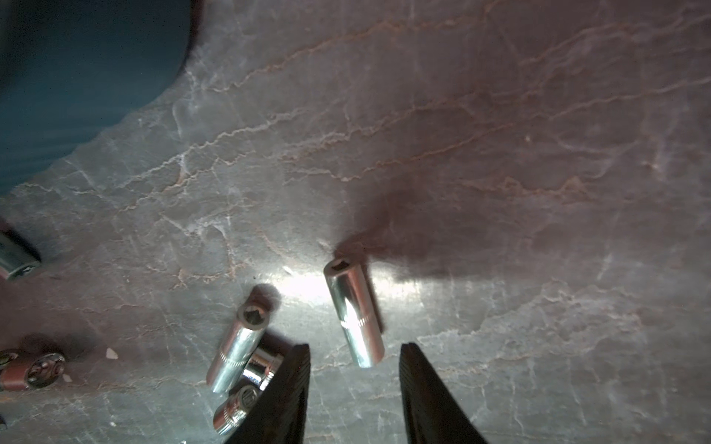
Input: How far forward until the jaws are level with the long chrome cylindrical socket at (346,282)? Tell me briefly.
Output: 2.3 centimetres or so.
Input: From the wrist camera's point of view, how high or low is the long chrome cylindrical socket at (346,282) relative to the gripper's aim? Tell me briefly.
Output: That's 1.5 centimetres up, gripper frame.
